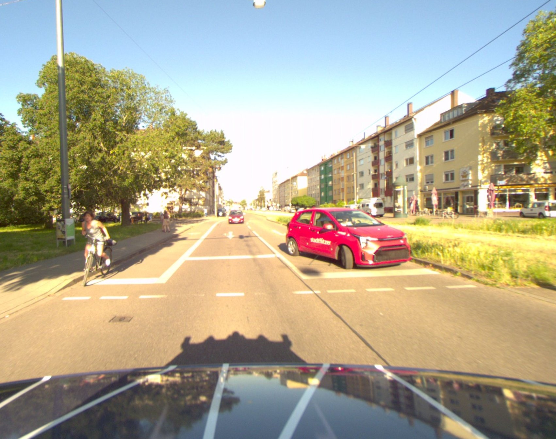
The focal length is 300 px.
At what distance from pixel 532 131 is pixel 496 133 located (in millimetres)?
6241

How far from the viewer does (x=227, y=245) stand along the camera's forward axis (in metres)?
13.4

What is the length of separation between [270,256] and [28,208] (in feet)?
58.9

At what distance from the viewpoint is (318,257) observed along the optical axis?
8.66 metres

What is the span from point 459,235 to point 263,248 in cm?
916

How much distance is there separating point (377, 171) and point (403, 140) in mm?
14147

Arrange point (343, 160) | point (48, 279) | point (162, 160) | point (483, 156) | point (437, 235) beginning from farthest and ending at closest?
point (343, 160) → point (483, 156) → point (162, 160) → point (437, 235) → point (48, 279)

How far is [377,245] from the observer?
721 centimetres

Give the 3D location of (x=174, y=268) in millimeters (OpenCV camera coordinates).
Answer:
(-3097, 1443, 8318)

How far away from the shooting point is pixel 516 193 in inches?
1756

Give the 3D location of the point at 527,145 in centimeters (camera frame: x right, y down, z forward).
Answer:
(2830, -870, 4046)

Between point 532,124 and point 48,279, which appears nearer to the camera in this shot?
point 48,279

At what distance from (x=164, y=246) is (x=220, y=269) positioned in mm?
6701

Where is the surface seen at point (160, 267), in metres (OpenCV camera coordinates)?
(-3.57, 1.45, 8.40)

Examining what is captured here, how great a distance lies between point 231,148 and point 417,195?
31.3 metres

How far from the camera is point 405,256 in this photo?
7.29 m

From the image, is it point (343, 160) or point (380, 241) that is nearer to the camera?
point (380, 241)

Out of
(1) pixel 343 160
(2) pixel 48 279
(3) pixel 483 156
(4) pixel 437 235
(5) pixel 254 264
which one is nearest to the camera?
(2) pixel 48 279

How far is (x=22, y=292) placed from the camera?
5305 mm

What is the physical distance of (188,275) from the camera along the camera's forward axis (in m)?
7.44

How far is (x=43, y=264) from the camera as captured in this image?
8.04m

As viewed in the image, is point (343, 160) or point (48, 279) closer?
point (48, 279)

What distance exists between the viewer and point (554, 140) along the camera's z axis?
39456mm
